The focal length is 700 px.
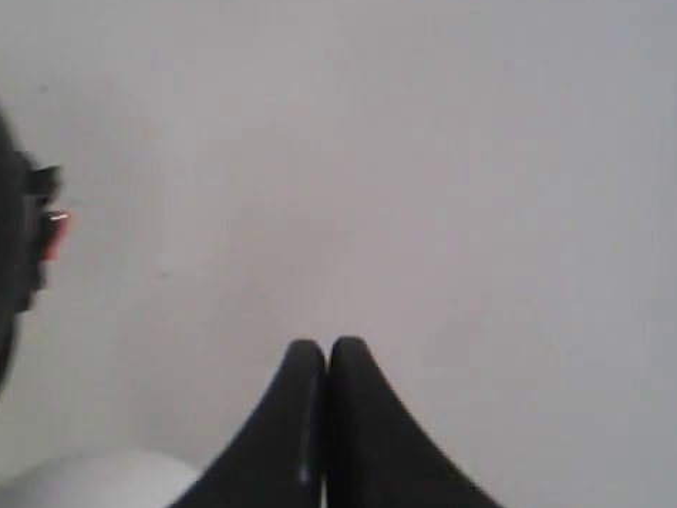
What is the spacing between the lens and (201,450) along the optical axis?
2.761 feet

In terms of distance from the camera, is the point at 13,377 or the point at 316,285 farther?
the point at 13,377

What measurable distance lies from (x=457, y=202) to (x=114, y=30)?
0.397 m

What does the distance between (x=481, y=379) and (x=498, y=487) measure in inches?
4.52

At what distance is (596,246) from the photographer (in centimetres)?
61.1

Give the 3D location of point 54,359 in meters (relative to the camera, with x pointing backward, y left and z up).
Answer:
(-0.877, 0.349, -0.128)

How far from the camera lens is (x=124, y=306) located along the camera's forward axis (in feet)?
2.671

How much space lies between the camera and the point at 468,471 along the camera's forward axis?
2.379ft

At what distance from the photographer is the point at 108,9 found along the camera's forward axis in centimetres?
71.3

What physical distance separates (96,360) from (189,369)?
0.130 m

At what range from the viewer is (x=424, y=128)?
2.078 feet

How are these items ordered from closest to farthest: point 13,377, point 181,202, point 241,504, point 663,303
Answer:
point 241,504 < point 663,303 < point 181,202 < point 13,377

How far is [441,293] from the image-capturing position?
0.676 m

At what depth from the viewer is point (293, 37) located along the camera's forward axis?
652mm

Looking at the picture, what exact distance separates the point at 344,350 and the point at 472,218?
0.541 metres

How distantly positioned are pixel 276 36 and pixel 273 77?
0.128ft

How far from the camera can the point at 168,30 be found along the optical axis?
69.5 cm

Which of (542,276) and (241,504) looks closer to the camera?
(241,504)

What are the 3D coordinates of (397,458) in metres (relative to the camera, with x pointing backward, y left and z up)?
(-0.082, -0.007, -0.023)

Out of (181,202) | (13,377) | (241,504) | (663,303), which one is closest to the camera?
(241,504)

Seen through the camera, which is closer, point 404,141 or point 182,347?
point 404,141

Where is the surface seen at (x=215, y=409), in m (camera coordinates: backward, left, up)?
(-0.816, 0.140, -0.175)

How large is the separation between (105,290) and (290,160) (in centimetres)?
28.9
